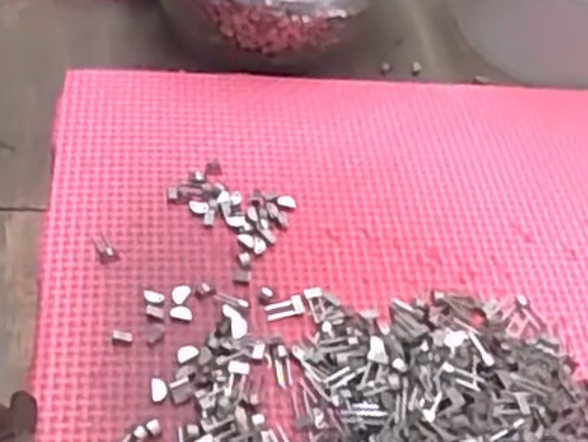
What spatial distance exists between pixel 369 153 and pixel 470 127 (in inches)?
2.00

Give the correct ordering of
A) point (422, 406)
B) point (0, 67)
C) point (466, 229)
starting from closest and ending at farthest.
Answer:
1. point (422, 406)
2. point (466, 229)
3. point (0, 67)

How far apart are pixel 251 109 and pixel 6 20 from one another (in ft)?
0.40

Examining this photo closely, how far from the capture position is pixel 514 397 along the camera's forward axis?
262mm

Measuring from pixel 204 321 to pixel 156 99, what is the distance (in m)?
0.11

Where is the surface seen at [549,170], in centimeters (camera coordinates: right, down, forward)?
(10.2, -2.0, 34.5)

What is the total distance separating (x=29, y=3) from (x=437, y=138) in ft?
0.65

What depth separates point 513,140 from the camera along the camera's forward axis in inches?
13.95

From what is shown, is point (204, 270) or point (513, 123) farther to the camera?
point (513, 123)

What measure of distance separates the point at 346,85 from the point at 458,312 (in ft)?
0.38

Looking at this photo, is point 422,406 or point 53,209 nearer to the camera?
point 422,406

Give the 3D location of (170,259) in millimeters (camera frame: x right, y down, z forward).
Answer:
(-42, 13, 287)

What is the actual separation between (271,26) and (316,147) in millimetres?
55

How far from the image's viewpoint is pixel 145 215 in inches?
11.71

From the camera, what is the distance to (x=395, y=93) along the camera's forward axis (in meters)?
0.36

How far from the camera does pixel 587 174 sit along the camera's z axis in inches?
13.68

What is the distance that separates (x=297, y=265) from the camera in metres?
0.29

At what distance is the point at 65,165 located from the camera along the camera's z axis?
309 mm

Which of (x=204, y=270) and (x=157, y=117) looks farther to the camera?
(x=157, y=117)

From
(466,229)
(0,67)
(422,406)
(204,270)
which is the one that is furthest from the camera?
(0,67)

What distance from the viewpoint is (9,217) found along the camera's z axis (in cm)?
30.8

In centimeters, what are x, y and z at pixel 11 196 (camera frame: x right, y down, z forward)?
(-10.7, -0.9, 31.5)

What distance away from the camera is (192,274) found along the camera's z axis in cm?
28.4
